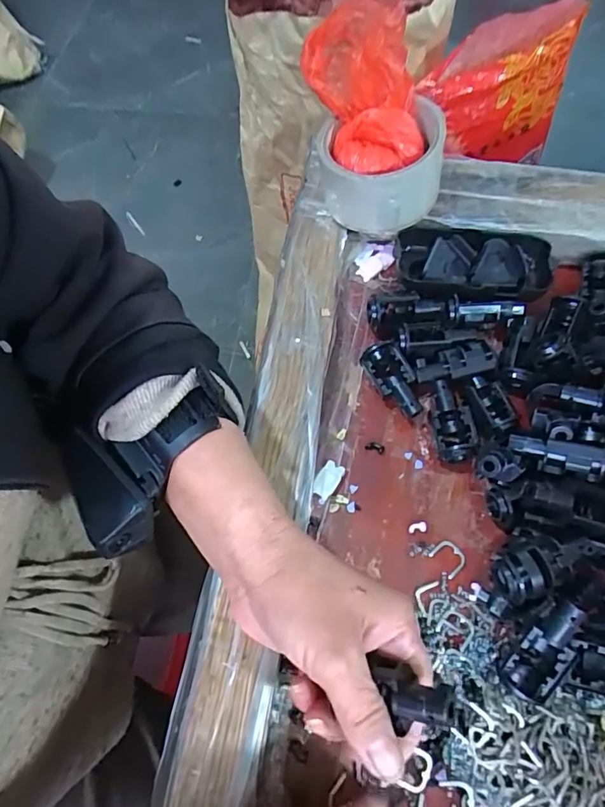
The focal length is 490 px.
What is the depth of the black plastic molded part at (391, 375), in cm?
32.4
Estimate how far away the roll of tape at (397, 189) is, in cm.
35.7
